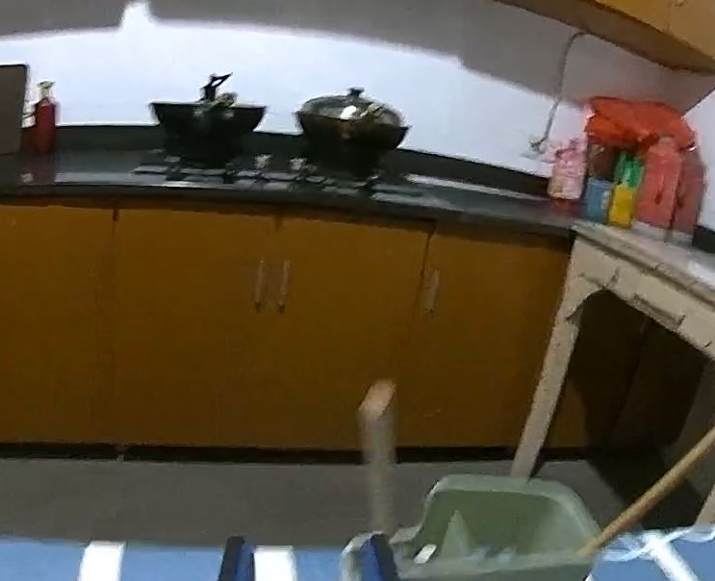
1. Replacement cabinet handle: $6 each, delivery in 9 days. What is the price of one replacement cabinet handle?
$6 each
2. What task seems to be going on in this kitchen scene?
It looks like the gripper is handling items at a pale green container, perhaps placing a wooden-ended stick in it or taking it out.
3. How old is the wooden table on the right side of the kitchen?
The photo can't show how old the table is, so I can't tell.
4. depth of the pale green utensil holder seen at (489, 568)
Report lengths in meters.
0.25 metres.
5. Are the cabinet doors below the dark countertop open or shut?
The cabinet doors are shut.
